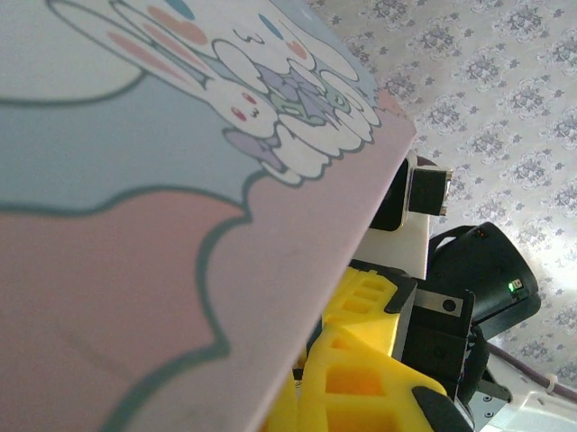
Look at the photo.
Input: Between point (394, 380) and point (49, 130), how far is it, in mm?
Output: about 67 millimeters
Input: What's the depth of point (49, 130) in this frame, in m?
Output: about 0.042 meters
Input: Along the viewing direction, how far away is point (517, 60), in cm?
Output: about 54.5 centimeters
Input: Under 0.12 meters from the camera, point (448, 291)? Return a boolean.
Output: false
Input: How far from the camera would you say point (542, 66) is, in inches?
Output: about 21.5 inches
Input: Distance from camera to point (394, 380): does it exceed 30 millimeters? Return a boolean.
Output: true
